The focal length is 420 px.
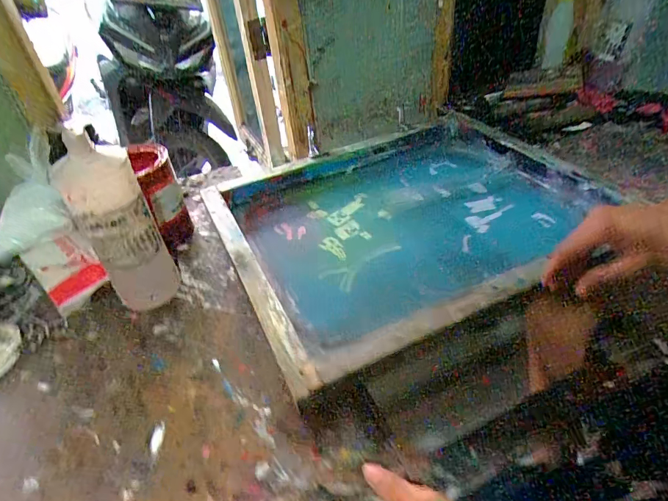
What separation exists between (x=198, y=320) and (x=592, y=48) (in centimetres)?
90.6

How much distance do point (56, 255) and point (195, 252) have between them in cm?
21.7

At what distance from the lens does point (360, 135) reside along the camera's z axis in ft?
3.218

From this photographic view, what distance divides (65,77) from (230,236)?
2.049 metres

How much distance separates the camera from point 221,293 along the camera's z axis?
57.8 centimetres

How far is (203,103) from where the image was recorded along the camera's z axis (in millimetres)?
1531

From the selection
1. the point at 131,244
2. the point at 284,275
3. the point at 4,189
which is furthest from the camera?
the point at 4,189

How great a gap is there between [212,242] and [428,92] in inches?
25.05

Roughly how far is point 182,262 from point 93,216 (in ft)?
0.577

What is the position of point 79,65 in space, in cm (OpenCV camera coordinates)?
(-122.2, -89.2, 200.5)

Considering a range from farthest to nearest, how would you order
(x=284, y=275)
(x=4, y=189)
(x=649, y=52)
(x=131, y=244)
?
1. (x=649, y=52)
2. (x=4, y=189)
3. (x=284, y=275)
4. (x=131, y=244)

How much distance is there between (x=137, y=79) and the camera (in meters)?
1.441

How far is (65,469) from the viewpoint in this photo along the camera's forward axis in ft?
1.339

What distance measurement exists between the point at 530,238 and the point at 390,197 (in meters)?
0.226

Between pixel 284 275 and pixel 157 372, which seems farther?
pixel 284 275

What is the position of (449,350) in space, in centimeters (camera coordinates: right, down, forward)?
(12.2, 10.6, 44.1)

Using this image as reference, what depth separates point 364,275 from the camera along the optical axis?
0.580 meters

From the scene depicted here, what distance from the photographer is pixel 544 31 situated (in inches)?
39.84

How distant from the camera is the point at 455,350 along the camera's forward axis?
442 millimetres

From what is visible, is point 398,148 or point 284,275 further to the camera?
point 398,148

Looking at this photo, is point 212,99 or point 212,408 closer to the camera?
point 212,408

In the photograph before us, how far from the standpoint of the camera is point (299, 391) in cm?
41.3

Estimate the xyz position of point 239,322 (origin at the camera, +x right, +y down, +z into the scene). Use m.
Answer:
(-0.122, 0.094, 0.541)
